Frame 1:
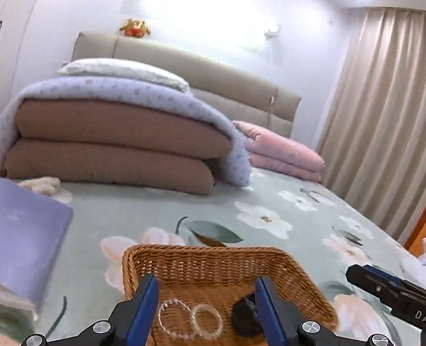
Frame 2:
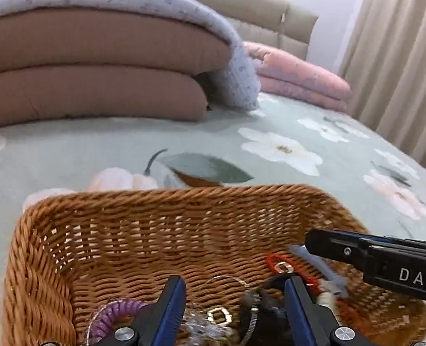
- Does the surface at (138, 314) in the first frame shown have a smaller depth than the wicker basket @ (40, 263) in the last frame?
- Yes
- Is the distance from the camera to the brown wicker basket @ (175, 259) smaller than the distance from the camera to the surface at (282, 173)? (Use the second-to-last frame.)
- Yes
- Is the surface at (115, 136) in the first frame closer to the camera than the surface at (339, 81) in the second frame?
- Yes
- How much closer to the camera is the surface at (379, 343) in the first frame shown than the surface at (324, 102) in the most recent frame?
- 1285 mm
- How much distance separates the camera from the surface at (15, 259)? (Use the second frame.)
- 117 mm
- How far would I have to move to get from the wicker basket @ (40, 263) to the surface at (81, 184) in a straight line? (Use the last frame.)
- 169 mm
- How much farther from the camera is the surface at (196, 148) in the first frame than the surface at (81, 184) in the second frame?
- 409 mm
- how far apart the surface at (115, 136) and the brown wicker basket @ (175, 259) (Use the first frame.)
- 387 mm
